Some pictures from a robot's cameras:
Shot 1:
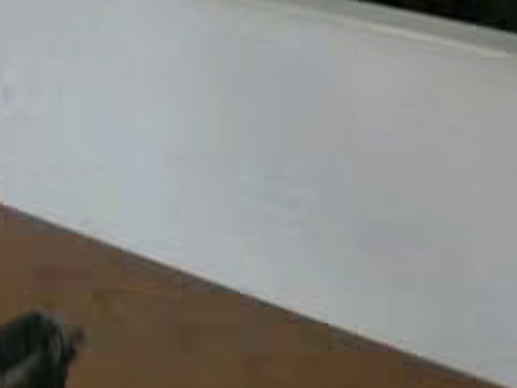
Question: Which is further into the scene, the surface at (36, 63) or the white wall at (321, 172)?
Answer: The surface at (36, 63)

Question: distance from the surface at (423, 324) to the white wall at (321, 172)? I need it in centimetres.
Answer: 20.8 cm

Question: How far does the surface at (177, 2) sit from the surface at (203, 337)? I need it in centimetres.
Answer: 38.5 cm

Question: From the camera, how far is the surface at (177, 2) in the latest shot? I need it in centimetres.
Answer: 70.4 cm

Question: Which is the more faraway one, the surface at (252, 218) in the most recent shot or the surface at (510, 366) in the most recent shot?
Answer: The surface at (252, 218) in the most recent shot

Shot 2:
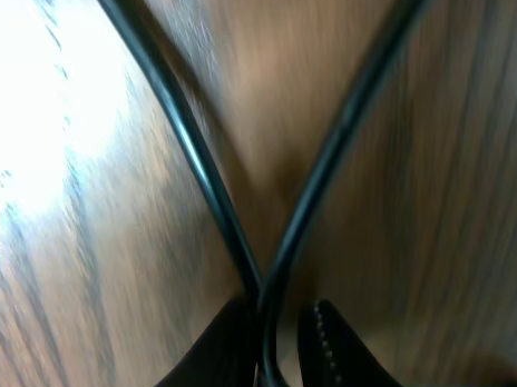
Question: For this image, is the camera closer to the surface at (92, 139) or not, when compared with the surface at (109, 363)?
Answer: Yes

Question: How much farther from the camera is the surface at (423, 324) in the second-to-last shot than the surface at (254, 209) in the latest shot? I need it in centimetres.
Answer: 59.0 cm

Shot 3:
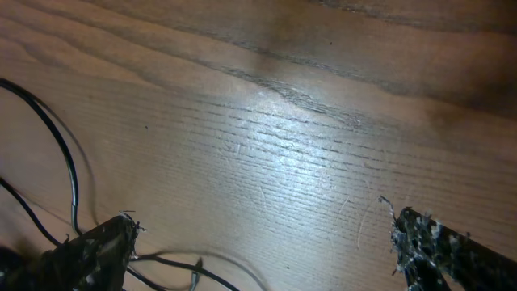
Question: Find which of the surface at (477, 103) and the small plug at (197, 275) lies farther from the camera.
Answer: The small plug at (197, 275)

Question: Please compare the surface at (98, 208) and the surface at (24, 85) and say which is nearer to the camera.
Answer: The surface at (24, 85)

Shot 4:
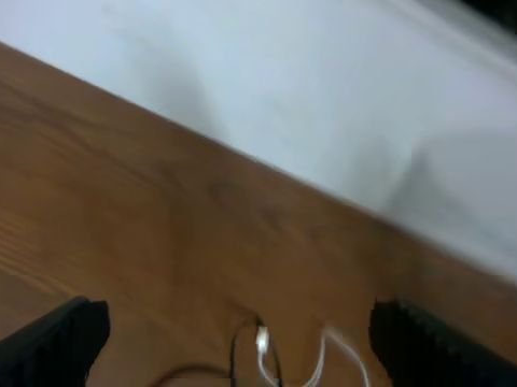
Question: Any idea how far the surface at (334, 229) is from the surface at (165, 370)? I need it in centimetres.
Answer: 39.7 cm

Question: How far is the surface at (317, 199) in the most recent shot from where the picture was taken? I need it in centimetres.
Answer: 71.5 cm

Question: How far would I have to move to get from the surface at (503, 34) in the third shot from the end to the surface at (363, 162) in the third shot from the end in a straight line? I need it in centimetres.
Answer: 4.1 cm

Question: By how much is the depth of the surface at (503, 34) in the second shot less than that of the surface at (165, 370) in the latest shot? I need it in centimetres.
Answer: 39.2 cm

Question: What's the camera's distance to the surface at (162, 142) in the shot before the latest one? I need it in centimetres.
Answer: 17.5 cm

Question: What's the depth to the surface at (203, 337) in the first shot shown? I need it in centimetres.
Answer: 71.0 cm

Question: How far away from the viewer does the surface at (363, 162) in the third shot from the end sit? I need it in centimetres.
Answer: 8.2 cm

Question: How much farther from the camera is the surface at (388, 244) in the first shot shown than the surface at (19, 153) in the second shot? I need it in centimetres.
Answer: 59.5 cm

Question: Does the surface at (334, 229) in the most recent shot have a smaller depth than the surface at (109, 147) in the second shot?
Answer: No

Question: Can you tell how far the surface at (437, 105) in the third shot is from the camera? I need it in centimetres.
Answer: 10.6 cm

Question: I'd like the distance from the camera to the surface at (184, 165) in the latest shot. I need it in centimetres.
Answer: 62.6 cm

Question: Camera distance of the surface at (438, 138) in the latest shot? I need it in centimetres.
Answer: 55.4 cm

